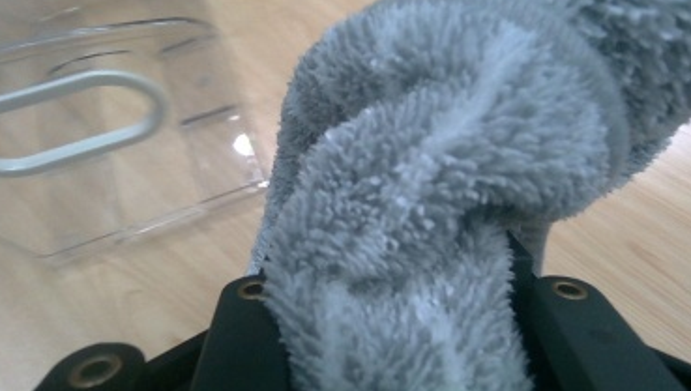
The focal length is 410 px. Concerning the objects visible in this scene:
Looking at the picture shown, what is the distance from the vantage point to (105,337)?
0.757ft

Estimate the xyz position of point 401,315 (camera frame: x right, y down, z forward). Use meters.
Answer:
(0.009, 0.019, 0.063)

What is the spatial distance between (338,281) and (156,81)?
30.9cm

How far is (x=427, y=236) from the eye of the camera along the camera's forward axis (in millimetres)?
64

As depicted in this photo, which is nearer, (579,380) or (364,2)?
(579,380)

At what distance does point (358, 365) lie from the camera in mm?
61

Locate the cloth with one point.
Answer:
(441,163)

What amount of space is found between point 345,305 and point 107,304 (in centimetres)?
23.0

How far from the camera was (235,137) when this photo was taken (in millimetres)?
294

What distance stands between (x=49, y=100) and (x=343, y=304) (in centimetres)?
34.5

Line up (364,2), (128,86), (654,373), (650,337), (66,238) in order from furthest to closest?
(364,2), (128,86), (66,238), (650,337), (654,373)

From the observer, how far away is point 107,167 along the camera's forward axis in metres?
0.282

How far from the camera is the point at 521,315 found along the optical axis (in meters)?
0.075

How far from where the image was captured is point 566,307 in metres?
0.069

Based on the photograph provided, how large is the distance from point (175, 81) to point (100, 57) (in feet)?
0.231

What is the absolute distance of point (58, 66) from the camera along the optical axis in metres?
0.325

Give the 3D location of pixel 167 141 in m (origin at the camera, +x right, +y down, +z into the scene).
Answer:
(-0.127, -0.039, 0.293)

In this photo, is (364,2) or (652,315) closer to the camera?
(652,315)
